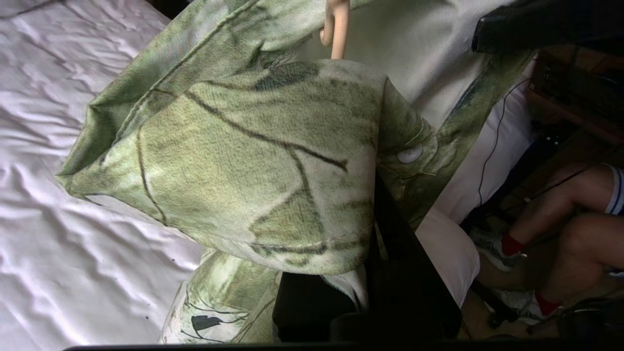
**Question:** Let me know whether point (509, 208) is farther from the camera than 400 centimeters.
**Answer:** No

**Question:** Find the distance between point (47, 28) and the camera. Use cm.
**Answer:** 65.7 centimeters

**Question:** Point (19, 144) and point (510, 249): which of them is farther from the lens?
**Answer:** Point (510, 249)

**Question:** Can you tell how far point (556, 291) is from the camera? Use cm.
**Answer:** 102.9 centimeters

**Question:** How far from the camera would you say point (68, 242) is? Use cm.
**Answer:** 38.8 centimeters

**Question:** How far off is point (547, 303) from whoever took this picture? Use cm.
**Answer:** 110.2 centimeters

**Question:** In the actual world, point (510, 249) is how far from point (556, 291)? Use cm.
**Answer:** 31.0 centimeters

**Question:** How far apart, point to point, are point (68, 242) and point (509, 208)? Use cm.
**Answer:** 162.5 centimeters

